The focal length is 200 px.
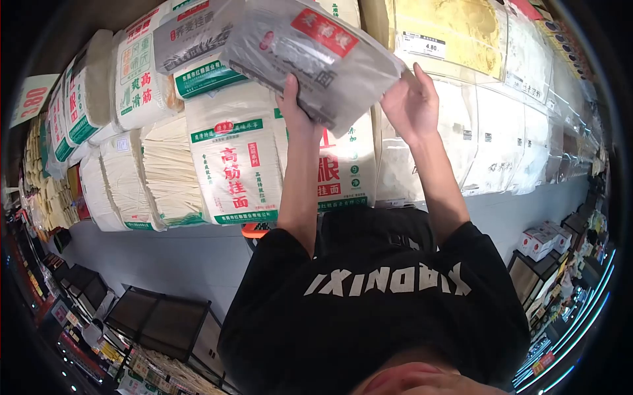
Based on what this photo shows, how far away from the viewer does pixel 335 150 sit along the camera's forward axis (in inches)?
18.37

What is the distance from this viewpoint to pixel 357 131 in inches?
17.62

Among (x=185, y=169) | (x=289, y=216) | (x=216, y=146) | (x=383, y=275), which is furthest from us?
(x=185, y=169)

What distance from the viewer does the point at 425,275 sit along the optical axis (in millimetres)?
250

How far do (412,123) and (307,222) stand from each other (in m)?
0.26

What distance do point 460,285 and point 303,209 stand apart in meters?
0.30

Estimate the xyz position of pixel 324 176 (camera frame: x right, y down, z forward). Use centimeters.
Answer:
(2.8, -5.1, 49.0)

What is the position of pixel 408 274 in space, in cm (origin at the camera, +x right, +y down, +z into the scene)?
(14.5, 11.7, 26.7)

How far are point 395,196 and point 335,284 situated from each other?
40.9cm

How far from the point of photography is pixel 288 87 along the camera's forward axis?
254 millimetres

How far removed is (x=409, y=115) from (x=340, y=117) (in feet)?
0.36

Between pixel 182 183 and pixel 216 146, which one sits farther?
pixel 182 183

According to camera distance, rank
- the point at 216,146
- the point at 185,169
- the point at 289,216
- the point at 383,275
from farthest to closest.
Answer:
the point at 185,169 → the point at 216,146 → the point at 289,216 → the point at 383,275

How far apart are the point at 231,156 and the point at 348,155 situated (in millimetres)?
288

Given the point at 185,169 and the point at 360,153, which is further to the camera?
the point at 185,169

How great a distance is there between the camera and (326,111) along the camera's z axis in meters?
0.28

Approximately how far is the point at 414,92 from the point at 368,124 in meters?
0.21

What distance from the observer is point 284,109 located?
286mm

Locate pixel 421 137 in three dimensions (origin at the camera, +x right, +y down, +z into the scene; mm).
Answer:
(167, -93, 273)

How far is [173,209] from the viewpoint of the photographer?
1.847ft

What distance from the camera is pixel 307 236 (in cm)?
40.1

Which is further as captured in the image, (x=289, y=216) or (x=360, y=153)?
(x=360, y=153)

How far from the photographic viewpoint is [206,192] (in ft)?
1.68
